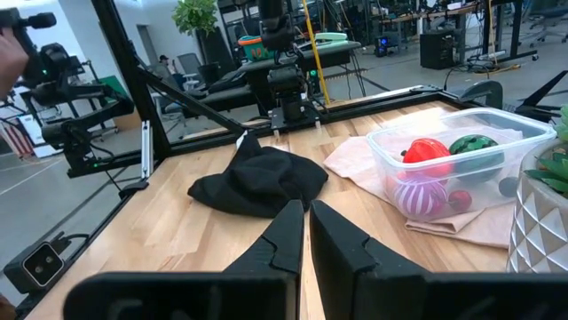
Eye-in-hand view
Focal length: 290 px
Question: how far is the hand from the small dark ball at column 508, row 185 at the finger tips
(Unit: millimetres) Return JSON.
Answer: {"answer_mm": 298}

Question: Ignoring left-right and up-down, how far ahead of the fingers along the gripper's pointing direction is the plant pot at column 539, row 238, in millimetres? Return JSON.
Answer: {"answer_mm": 45}

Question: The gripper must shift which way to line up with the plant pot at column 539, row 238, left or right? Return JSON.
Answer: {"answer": "right"}

